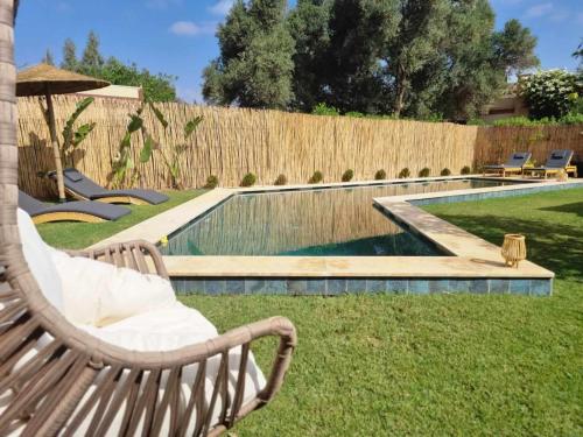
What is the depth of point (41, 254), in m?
1.254
